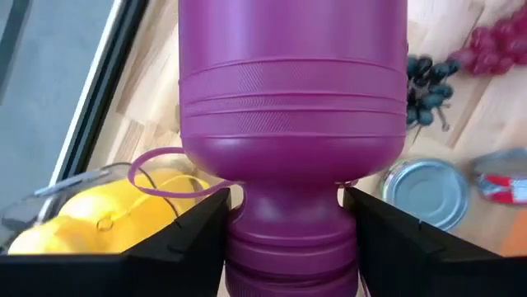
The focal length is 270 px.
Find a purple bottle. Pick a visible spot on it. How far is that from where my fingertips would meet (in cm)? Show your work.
Where the fingertips would meet: pixel (290, 197), depth ≈ 11.0 cm
Purple bottle: pixel (293, 81), depth ≈ 7.0 cm
Forward = object depth − fingertip depth = 7.0 − 11.0 = -4.0 cm
Right of the fingertips ≈ -0.3 cm
Down from the fingertips ≈ -3.7 cm
Total distance = √(forward² + right² + down²) = √((-4.0)² + (-0.3)² + (-3.7)²) = 5.5 cm
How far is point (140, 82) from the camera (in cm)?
33.5
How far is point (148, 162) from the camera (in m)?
0.341
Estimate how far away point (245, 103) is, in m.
0.072
